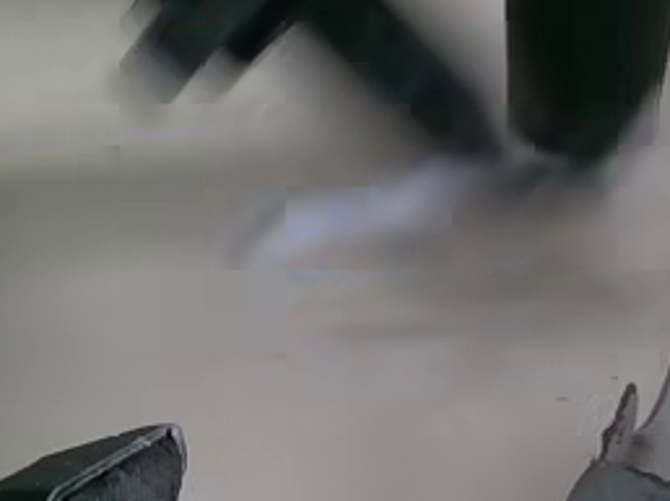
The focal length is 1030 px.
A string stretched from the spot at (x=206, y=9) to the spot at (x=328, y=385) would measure 107 millimetres.
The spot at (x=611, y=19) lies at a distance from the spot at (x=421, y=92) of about 121 millimetres.
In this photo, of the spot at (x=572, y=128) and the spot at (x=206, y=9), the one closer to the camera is the spot at (x=206, y=9).
